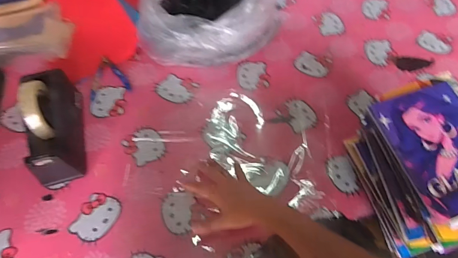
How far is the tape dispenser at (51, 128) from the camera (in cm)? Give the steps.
Edge pixels: (44, 71), (58, 188)
True size ≈ 21.6 cm
Apparent size = √((58 - 44)² + (188 - 71)²) = 118 px
Focal length ≈ 340 px
Distance from the camera = focal length × true size / apparent size = 340 × 21.6 / 118 = 62.2 cm
